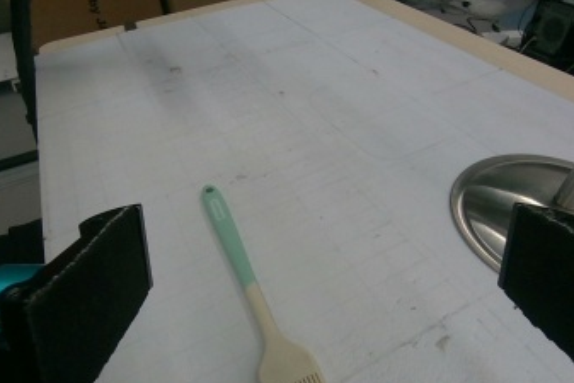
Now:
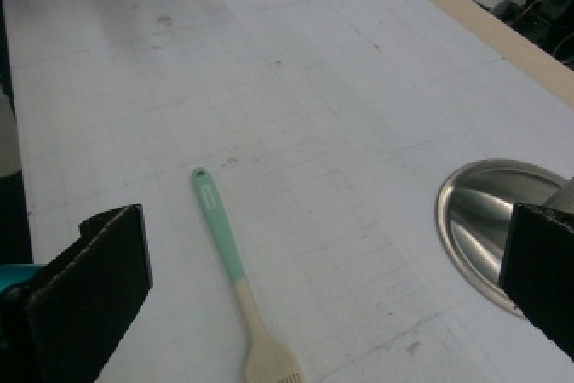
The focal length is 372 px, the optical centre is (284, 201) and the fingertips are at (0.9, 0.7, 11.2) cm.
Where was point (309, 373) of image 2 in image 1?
[329, 375]
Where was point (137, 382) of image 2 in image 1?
out of view
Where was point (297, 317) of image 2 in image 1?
[312, 317]
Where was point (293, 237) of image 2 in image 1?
[304, 241]
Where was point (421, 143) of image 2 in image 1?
[428, 147]
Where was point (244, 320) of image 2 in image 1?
[256, 323]
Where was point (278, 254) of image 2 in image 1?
[289, 258]
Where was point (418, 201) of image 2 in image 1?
[430, 199]
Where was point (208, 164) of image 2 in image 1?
[217, 182]
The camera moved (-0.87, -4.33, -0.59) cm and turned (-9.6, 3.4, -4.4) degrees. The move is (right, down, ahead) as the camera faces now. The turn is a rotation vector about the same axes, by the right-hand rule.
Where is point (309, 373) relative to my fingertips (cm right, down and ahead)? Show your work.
Match in image 1: (329, 375)
Lens distortion: small
With the camera's turn undone = (329, 375) rotated by (9.6, -3.4, 4.4) degrees = (294, 305)
Disparity in y = 305 - 373 = -68 px
Pixels from centre = 305 - 201 = 104 px
Depth = (focal length * move down - pixels from centre * move ahead) / disparity = (372 * (-4.33) - 104 * (-0.59)) / (-68) = (-1610.76 - (-61.36)) / (-68) = -1549.4 / (-68) = 22.8 cm
Right of the camera = (x - centre x) * depth / focal length = (309 - 284) * 22.8 / 372 = 1.5 cm
Down from the camera = (y - centre y) * depth / focal length = (373 - 201) * 22.8 / 372 = 10.5 cm
Offset = (right, down, depth) - fingertips = (1.5, 10.5, 22.8) - (0.9, 0.7, 11.2) = (0.6, 9.8, 11.6) cm
If I closed now, would that point be between the fingertips? no
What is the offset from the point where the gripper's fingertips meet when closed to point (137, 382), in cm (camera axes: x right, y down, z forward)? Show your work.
Match in image 1: out of view, so can't triangulate
Depth: about 22.0 cm
Right of the camera = (x - centre x) * depth / focal length = (137 - 284) * 22.0 / 372 = -8.7 cm
Down from the camera = (y - centre y) * depth / focal length = (382 - 201) * 22.0 / 372 = 10.7 cm
Offset = (right, down, depth) - fingertips = (-8.7, 10.7, 22.0) - (0.9, 0.7, 11.2) = (-9.6, 10.0, 10.8) cm
If I closed now, would that point be between the fingertips? no
